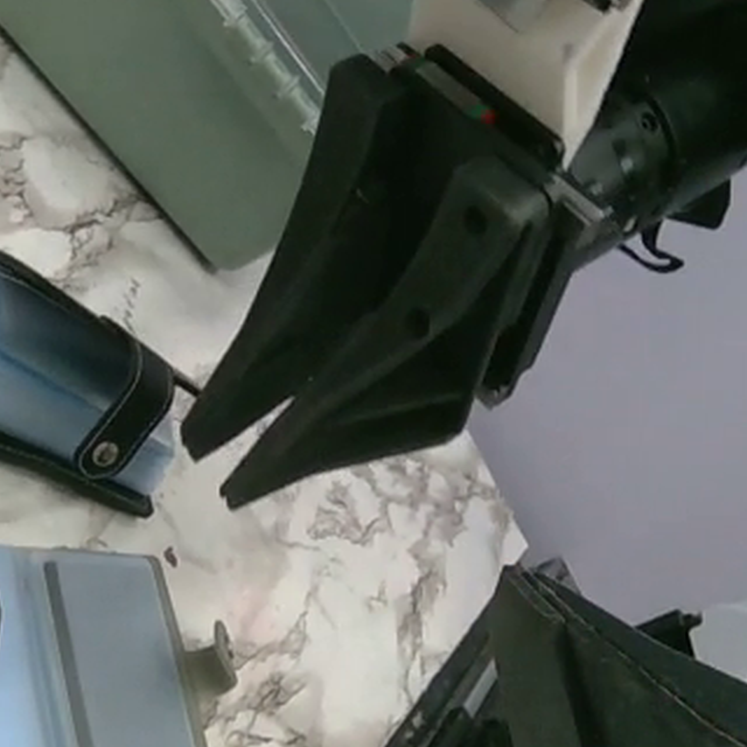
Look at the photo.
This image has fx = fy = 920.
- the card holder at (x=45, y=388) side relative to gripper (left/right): left
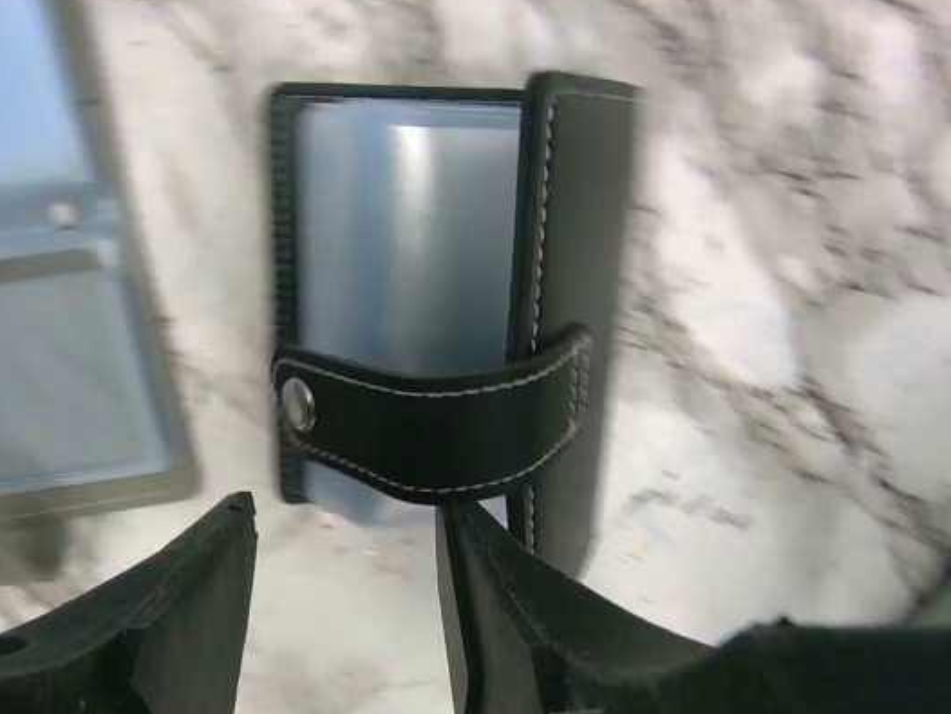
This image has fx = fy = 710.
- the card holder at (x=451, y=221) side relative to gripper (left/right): right
